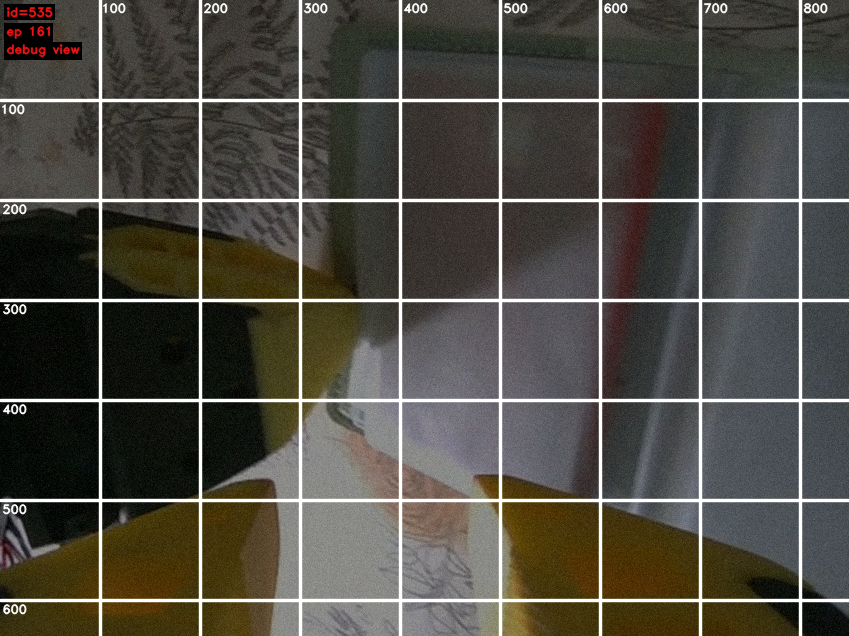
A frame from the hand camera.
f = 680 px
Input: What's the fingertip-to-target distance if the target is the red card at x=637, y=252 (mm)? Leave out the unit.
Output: 65
